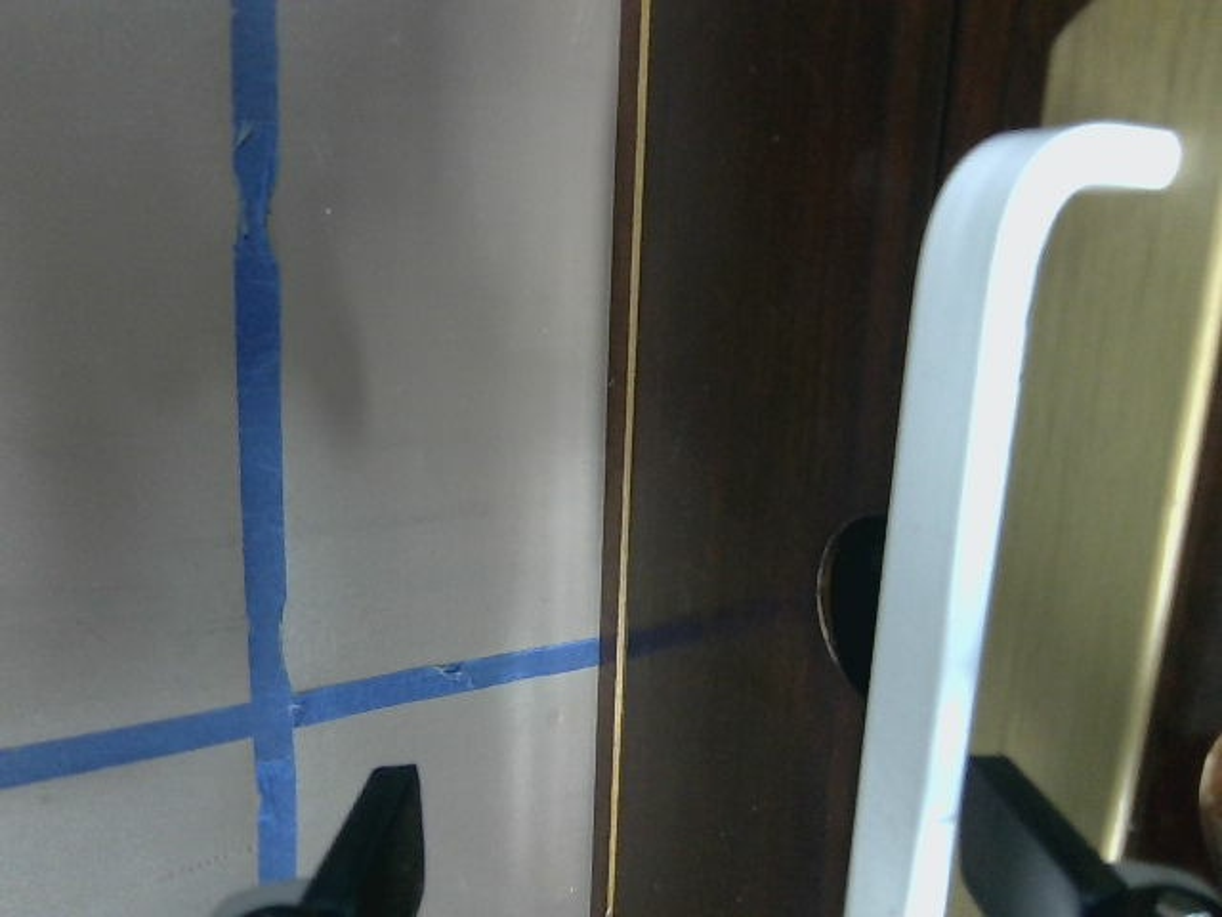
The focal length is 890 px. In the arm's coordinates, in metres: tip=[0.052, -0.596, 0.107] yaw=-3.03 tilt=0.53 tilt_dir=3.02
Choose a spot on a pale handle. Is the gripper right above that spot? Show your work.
Pale handle: at (955, 537)
Spot straight below the gripper: (466, 586)
Gap right in the image ≈ 0.010 m
Gap up in the image ≈ 0.057 m
Image right, in the arm's axes = (cos(yaw), sin(yaw)) = (cos(-3.03), sin(-3.03)) = (-0.994, -0.111)
Image up, in the arm's axes = (-sin(yaw), cos(yaw)) = (0.111, -0.994)
Move = gap right * image right + gap up * image up = 0.010 * (-0.994, -0.111) + 0.057 * (0.111, -0.994) = (-0.004, -0.058) m
Goal = tip + move = (0.052, -0.596) + (-0.004, -0.058) = (0.048, -0.654) m
Distance to move = sqrt((-0.004)^2 + (-0.058)^2) = 0.058 m
Lined up (within 0.02 m)? 0.058 >= 0.02, so no
